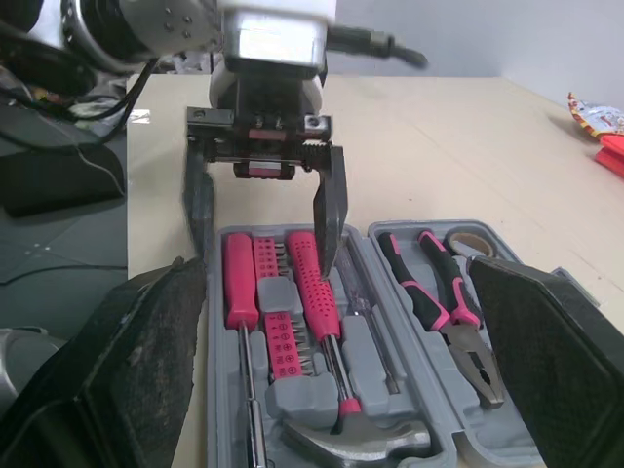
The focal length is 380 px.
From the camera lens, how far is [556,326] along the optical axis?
0.066 meters

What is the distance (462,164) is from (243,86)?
1.265 feet

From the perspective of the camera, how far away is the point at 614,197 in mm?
469

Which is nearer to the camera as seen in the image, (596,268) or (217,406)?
(217,406)

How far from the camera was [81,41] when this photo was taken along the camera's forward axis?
24.6 centimetres

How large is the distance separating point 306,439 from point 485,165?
43.1cm

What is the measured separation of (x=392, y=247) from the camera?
310 mm

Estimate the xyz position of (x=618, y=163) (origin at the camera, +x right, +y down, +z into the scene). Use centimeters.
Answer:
(43.4, -9.5, 53.0)

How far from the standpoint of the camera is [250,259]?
28.0 cm

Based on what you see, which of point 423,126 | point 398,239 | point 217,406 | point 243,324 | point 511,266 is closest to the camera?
point 511,266

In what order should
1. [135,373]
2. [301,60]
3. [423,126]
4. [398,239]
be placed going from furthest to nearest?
[423,126] → [398,239] → [301,60] → [135,373]

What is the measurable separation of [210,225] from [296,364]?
0.093m

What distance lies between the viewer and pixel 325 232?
205mm

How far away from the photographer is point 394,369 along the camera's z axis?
22.3cm

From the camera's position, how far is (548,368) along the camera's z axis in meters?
0.068

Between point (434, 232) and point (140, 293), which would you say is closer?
point (140, 293)

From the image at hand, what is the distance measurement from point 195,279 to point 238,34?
90 mm

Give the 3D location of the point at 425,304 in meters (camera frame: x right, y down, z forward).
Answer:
(0.079, 0.050, 0.262)

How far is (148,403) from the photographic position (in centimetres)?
6.3

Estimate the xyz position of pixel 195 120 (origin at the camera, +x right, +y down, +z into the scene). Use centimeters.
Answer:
(-5.7, -5.5, 19.0)

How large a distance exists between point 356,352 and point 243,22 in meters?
0.180

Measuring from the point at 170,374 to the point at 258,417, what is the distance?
14.1 centimetres

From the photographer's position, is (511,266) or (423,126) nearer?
(511,266)
